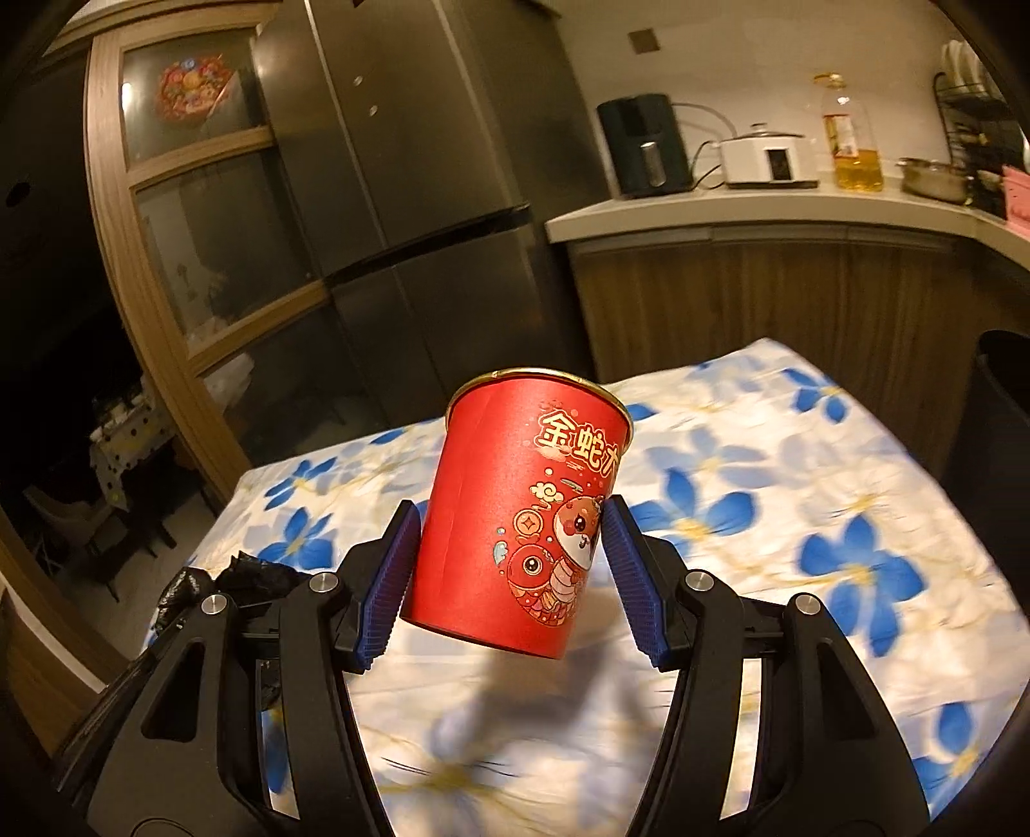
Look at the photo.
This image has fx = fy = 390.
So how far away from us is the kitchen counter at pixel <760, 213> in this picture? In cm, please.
Approximately 54.7cm.
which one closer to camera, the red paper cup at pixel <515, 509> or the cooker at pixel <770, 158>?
The nearer one is the red paper cup.
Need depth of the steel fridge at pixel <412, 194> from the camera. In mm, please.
752mm from the camera.
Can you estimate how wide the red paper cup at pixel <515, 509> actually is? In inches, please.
It measures about 2.0in.
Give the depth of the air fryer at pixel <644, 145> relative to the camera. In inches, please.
31.5in from the camera.
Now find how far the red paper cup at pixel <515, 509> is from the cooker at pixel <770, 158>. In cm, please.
101.1cm
